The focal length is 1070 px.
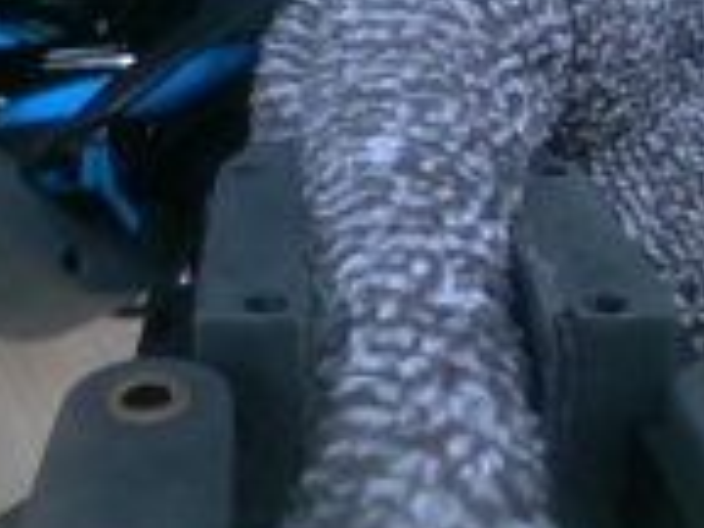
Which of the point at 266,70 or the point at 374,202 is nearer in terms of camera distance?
the point at 374,202

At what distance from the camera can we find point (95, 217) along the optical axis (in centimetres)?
11.8

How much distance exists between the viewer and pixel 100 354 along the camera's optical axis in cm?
21.4

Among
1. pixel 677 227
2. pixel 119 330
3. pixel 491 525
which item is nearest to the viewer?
pixel 491 525

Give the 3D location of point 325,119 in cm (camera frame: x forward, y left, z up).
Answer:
(9.2, 0.2, 1.3)

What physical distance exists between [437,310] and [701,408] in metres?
0.020

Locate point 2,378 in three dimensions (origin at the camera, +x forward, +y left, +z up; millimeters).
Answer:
(212, 70, -23)

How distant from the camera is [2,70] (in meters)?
0.134

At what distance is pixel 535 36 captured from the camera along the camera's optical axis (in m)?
0.095

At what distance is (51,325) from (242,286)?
0.054 m

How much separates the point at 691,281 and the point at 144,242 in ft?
0.192

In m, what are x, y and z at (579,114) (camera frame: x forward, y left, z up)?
(0.106, -0.022, 0.015)

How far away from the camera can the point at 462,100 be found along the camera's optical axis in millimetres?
90

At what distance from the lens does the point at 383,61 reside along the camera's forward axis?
0.300 ft

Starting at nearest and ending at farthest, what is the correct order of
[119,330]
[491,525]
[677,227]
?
[491,525], [677,227], [119,330]

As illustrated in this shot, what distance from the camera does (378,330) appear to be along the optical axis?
0.261 ft

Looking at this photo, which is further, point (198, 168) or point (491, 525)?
point (198, 168)

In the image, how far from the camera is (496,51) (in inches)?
3.65

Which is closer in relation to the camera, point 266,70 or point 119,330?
point 266,70

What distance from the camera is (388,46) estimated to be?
92mm

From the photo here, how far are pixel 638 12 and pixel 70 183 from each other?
63 millimetres
